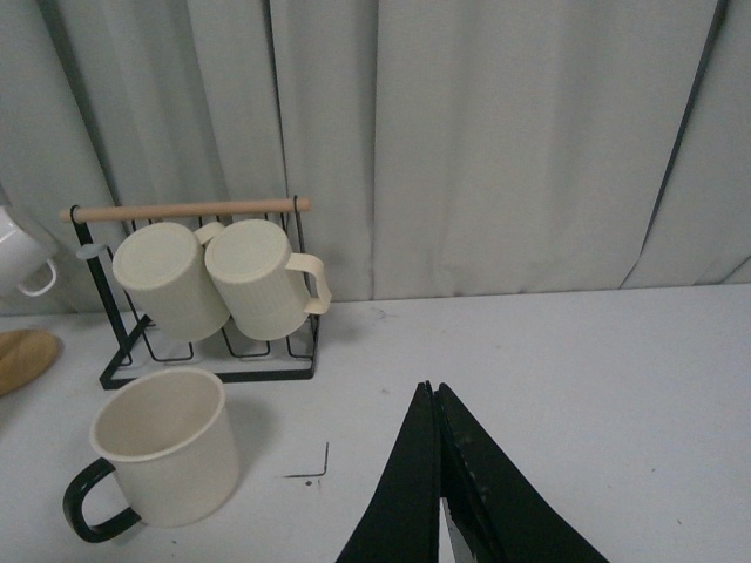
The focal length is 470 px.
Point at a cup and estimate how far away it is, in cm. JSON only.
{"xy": [166, 452], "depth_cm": 30.8}
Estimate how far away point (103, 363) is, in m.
0.53
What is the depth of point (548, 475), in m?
0.39
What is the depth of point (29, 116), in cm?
46.2
